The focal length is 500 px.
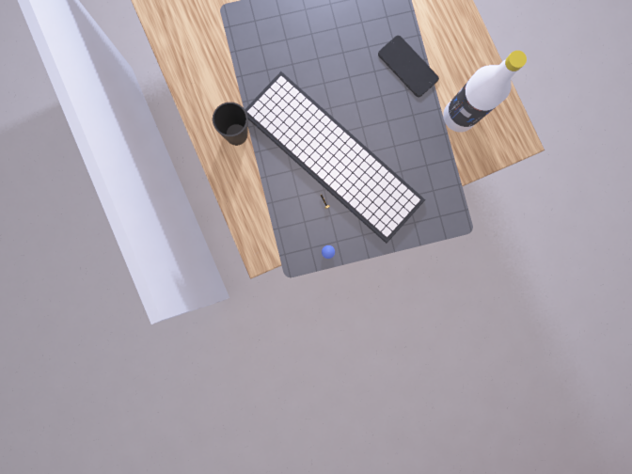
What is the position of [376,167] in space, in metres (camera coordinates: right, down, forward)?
(0.134, -0.153, 1.118)

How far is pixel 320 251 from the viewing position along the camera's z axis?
1115mm

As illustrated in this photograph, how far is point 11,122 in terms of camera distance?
1.840 meters

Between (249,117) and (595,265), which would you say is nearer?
(249,117)

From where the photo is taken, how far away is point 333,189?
3.652ft

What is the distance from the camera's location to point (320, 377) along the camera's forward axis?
1.812m

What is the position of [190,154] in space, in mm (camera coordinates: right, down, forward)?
(-465, -305, 1856)

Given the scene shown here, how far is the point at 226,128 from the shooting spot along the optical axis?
1113 mm

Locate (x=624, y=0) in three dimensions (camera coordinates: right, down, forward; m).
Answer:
(1.191, -0.915, 1.969)

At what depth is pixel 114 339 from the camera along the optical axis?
1.794m

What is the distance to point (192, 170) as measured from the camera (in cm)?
185.2

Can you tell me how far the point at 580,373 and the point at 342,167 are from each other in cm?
133.5

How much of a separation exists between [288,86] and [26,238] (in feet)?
4.101

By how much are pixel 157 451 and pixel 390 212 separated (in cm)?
127.4

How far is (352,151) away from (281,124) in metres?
0.168

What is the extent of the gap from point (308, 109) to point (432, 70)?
11.75 inches

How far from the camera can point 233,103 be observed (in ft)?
3.349

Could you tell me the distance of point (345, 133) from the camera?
3.687ft

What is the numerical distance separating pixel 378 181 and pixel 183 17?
0.581 m
